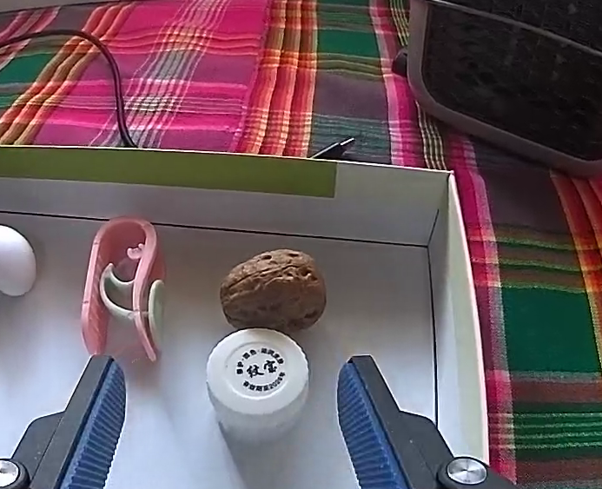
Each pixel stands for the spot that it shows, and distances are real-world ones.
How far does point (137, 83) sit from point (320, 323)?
171 millimetres

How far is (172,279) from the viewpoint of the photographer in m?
0.176

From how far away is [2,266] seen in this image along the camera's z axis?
156mm

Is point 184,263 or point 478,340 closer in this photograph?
point 478,340

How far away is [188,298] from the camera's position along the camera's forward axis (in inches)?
6.75

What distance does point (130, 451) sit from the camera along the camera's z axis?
136 millimetres

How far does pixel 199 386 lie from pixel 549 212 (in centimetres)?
15.6

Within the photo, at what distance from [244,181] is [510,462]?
0.398ft

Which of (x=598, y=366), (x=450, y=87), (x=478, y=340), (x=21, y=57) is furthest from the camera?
(x=21, y=57)

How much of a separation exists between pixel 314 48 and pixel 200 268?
0.567 ft

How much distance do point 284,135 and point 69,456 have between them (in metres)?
0.181

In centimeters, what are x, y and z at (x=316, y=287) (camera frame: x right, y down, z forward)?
(0.4, 1.2, 14.8)

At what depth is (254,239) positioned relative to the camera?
18.8 cm

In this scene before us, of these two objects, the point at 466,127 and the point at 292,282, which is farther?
the point at 466,127

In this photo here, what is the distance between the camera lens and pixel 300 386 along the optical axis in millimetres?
132

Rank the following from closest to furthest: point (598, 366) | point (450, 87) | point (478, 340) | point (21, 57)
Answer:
1. point (478, 340)
2. point (598, 366)
3. point (450, 87)
4. point (21, 57)

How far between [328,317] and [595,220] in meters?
0.127

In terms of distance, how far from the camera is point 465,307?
13.6cm

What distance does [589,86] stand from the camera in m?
0.185

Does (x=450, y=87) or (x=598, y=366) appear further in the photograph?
(x=450, y=87)

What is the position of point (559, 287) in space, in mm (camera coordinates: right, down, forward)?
(97, 16, 182)

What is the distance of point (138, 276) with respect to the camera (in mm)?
154

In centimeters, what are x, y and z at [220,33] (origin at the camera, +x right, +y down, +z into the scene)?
(-4.7, -12.8, 30.4)
